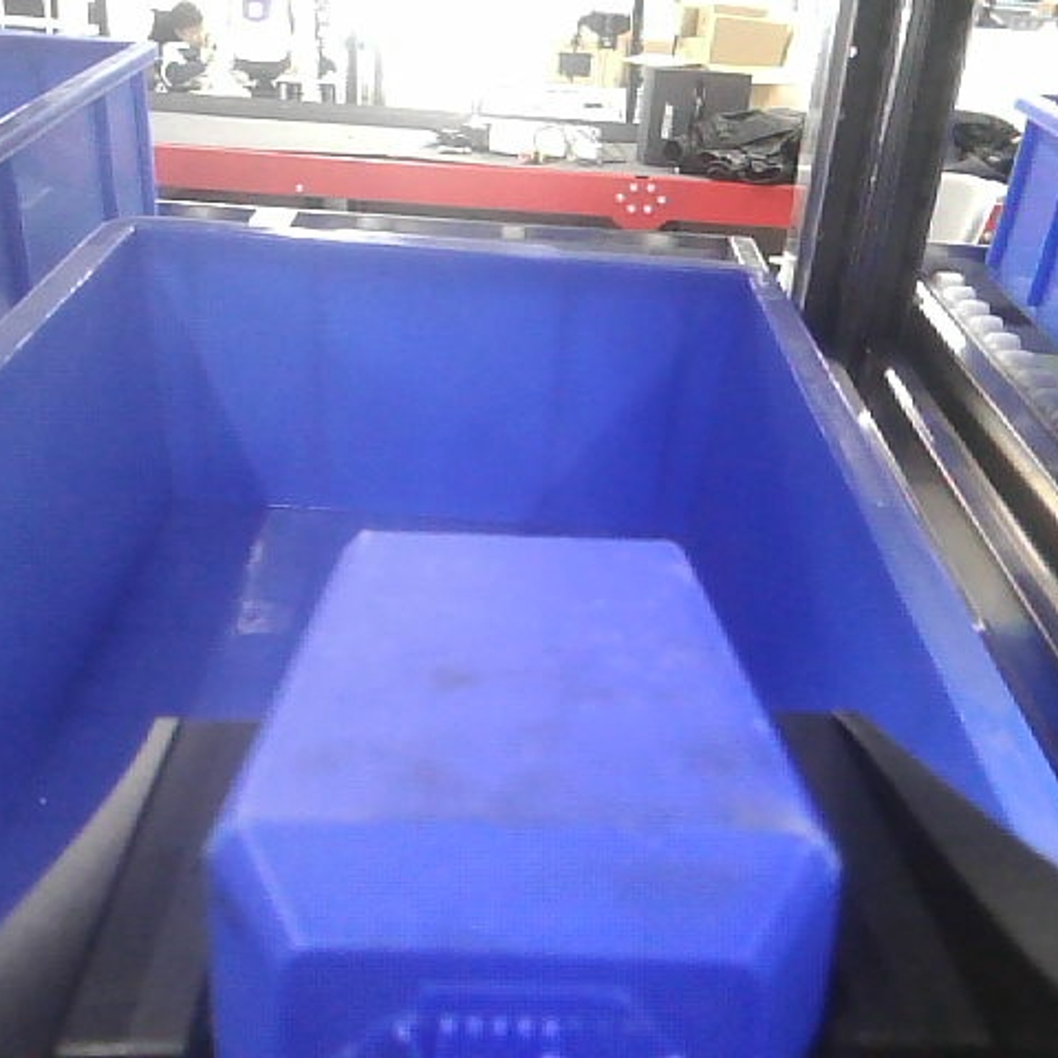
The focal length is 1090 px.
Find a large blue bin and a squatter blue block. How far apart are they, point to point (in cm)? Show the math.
Large blue bin: at (5, 142), depth ≈ 68.9 cm
Squatter blue block: at (519, 827), depth ≈ 7.0 cm
Gap in the image plane ≈ 39.5 cm
Depth gap = 68.9 - 7.0 = 61.9 cm
Straight-line distance = √(gap in the image plane² + depth gap²) = √(39.5² + 61.9²) = 73.4 cm
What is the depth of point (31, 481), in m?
0.449
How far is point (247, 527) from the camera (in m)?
0.621
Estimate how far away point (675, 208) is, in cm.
228.6
